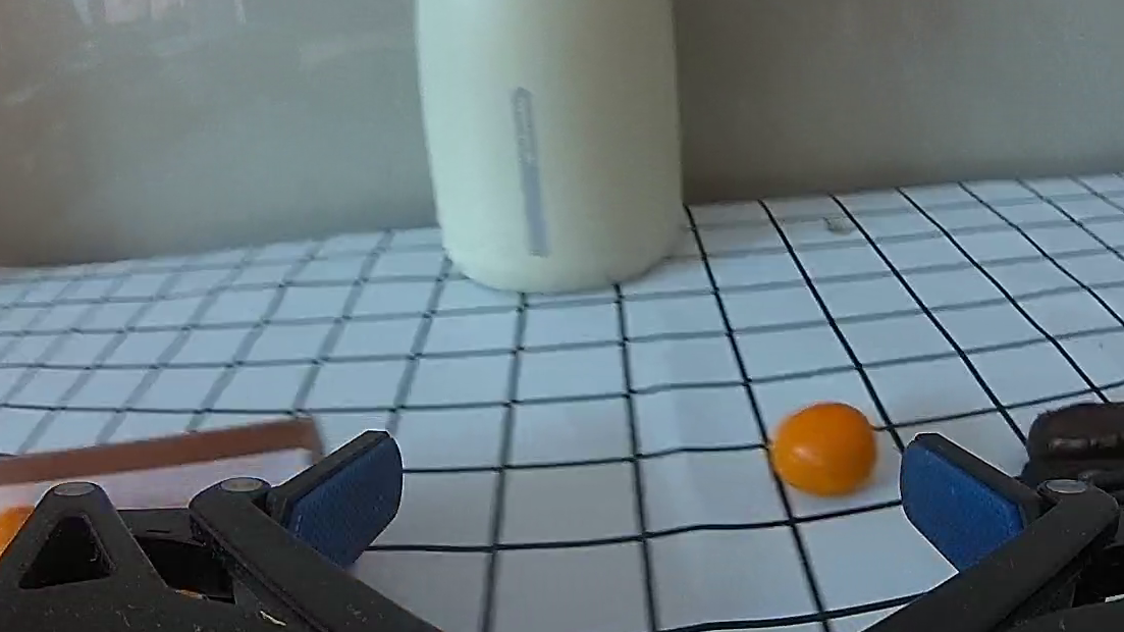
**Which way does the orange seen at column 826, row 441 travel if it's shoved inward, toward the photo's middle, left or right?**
Left.

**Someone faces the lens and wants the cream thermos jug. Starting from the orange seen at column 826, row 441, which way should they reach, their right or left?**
Right.

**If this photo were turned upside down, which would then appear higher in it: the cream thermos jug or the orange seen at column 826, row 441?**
The orange.

